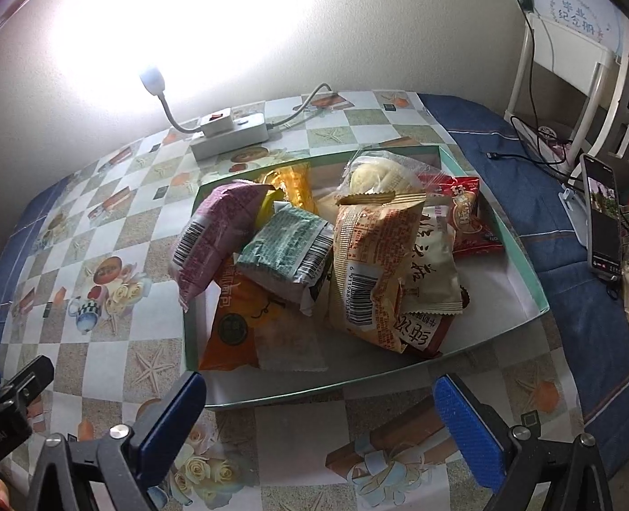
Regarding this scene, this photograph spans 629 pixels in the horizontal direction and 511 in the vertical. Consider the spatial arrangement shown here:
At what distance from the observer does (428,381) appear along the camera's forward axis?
17.7 centimetres

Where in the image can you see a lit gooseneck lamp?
[154,78]

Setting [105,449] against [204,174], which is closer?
[105,449]

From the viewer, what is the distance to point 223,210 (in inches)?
7.11

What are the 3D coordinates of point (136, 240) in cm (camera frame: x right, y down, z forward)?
(-22.2, -2.6, 29.3)

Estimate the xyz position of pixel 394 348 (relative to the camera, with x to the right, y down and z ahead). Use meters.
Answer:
(0.049, 0.056, 0.156)

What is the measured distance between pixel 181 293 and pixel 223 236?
0.160 feet

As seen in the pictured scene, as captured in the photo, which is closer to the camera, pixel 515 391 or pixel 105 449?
pixel 105 449

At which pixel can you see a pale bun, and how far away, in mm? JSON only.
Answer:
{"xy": [380, 174], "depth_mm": 239}

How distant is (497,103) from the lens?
18.54 inches

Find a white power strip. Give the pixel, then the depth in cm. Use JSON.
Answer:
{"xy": [228, 134], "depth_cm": 35.9}

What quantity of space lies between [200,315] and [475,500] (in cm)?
27.5

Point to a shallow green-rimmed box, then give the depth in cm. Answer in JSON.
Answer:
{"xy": [532, 286], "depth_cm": 18.5}

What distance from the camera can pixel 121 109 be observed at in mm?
417

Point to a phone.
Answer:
[602, 219]

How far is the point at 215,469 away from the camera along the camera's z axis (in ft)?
0.48

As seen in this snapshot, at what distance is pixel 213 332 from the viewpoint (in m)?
0.17

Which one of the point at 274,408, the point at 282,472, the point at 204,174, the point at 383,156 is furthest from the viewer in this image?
the point at 204,174

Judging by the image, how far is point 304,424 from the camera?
16.7 centimetres

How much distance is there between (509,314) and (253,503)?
26.1 centimetres

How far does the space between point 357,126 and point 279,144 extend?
4.84 inches

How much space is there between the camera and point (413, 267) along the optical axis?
7.19 inches
